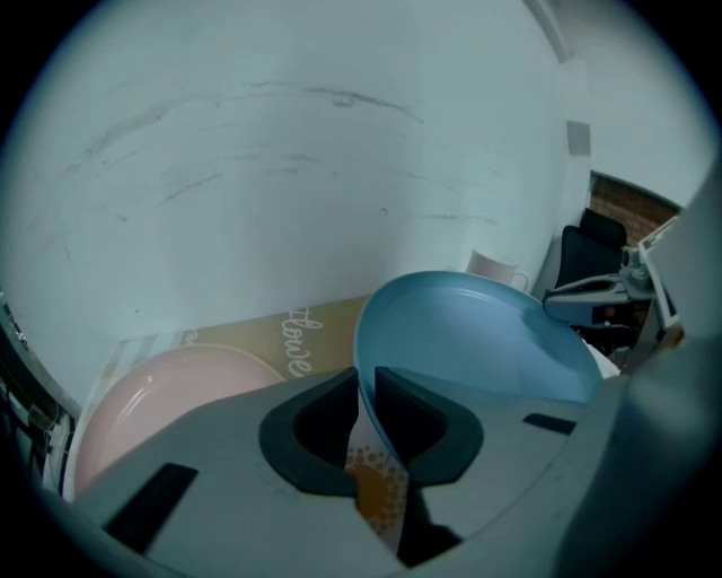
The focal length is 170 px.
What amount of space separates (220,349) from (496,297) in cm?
31.6

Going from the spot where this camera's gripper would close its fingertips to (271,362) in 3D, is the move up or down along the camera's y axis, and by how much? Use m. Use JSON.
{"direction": "down", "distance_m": 0.029}

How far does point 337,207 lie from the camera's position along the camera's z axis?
202 mm

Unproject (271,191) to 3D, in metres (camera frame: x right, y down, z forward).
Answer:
(-0.104, -0.108, 0.162)

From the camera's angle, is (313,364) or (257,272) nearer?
(313,364)

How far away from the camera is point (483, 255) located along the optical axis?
9.47 inches

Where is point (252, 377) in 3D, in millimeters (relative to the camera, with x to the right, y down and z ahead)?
(-96, 77, 120)

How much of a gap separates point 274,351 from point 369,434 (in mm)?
132

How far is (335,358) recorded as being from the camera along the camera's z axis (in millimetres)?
177

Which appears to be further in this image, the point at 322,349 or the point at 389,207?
the point at 389,207

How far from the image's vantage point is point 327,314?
240mm

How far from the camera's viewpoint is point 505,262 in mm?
228

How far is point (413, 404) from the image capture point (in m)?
0.066

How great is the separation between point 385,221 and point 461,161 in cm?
19.4

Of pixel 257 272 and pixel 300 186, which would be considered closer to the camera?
pixel 300 186

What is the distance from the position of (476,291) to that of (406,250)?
0.437 feet

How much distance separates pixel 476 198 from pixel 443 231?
4.62 inches

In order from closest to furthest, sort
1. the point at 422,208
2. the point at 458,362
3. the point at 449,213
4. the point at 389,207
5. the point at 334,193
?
1. the point at 458,362
2. the point at 334,193
3. the point at 389,207
4. the point at 422,208
5. the point at 449,213

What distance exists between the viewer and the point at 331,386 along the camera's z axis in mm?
75

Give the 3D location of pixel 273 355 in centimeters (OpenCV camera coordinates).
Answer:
(-10.3, 7.7, 17.2)

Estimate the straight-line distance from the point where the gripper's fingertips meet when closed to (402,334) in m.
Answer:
0.049

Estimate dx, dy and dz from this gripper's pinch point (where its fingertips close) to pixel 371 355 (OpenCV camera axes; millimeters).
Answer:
(-2, 2, 23)

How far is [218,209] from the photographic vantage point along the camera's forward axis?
0.474 ft

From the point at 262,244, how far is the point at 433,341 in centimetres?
21.9

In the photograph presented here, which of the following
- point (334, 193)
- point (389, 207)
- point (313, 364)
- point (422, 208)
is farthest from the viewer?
point (422, 208)

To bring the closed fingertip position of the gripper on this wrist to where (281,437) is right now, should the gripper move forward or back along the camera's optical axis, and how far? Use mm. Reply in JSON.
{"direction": "back", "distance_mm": 69}

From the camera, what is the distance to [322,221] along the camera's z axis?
8.00 inches
